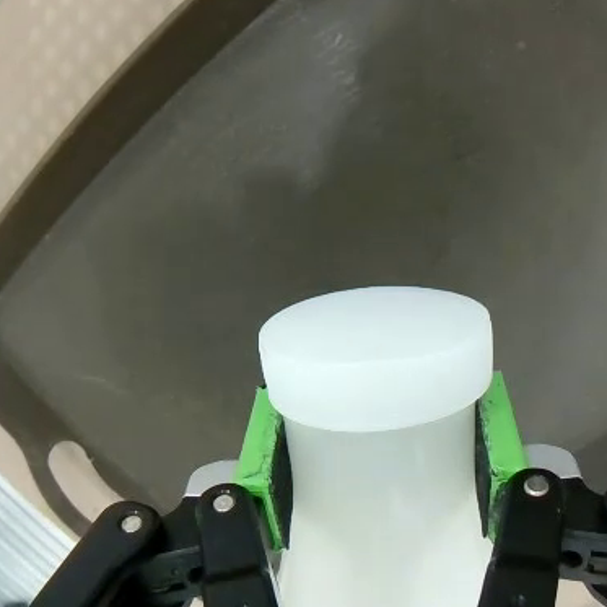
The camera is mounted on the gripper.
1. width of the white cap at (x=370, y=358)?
Looks like 1.9 in.
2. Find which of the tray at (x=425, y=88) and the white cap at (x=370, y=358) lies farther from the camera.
The farther one is the tray.
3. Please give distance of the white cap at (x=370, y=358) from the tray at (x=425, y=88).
Close to 5.7 in.
